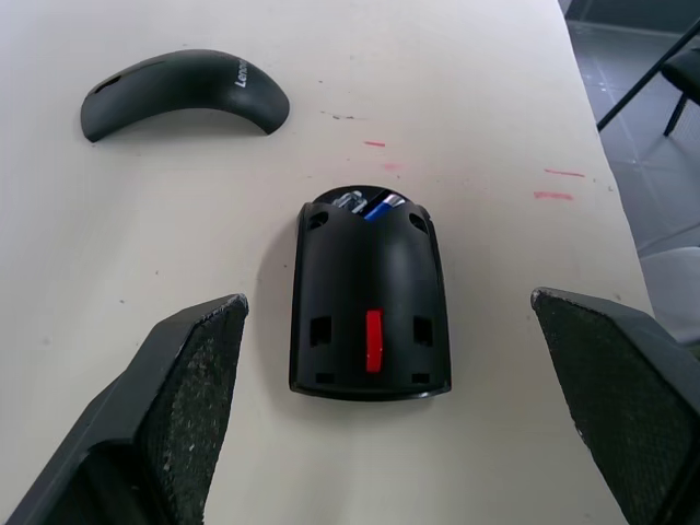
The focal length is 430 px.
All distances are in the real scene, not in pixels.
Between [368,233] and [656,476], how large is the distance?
0.12 metres

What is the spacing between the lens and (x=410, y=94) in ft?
0.87

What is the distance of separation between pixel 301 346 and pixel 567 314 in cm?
8.8

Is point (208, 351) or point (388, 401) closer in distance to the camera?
point (208, 351)

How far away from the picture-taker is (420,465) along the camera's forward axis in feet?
0.46

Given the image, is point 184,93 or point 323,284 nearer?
point 323,284

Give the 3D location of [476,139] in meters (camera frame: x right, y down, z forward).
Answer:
(0.071, -0.068, 0.240)

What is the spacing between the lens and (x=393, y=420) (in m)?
0.15

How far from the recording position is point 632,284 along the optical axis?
186mm

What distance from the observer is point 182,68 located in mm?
225

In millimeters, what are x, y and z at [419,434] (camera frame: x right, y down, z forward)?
(24, 59, 146)

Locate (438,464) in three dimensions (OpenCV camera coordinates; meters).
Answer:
(0.029, 0.066, 0.140)

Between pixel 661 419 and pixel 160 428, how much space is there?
71mm

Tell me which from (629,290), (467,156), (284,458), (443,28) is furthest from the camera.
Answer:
(443,28)

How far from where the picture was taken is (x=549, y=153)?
0.773ft

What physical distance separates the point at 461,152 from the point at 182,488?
21.1 cm

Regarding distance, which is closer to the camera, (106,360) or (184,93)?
(106,360)

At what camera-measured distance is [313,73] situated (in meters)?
0.28

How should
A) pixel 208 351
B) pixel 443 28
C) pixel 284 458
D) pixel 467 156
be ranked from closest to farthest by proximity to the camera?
1. pixel 208 351
2. pixel 284 458
3. pixel 467 156
4. pixel 443 28

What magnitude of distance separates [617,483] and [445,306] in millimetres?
96

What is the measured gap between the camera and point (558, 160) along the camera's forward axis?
233mm

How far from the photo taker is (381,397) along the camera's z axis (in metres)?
0.14

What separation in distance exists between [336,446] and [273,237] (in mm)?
94
